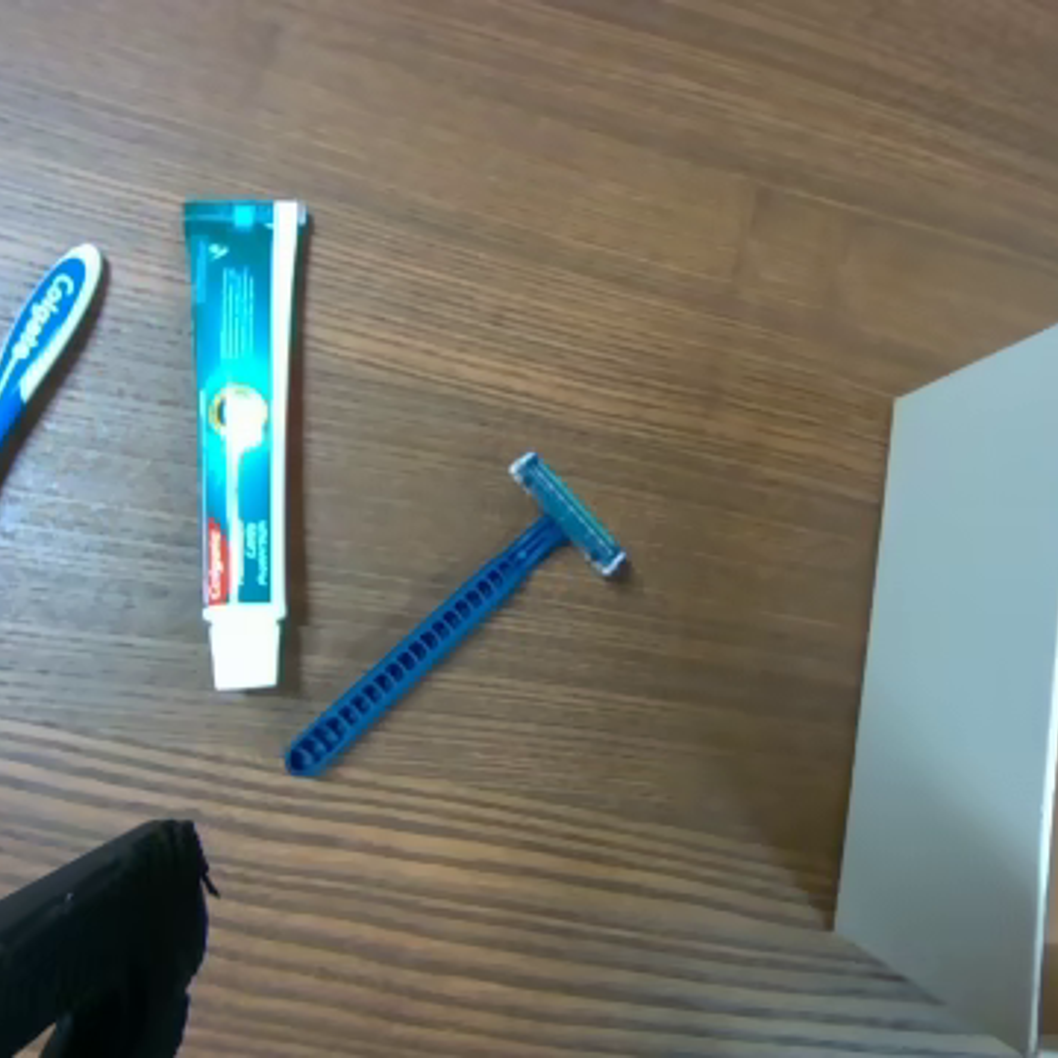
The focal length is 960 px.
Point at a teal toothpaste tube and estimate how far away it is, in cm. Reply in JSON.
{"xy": [239, 233], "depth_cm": 27.9}
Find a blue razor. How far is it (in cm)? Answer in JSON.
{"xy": [565, 524], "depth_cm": 29.0}
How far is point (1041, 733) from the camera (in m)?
0.229
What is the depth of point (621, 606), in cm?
30.6
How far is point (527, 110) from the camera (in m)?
0.316
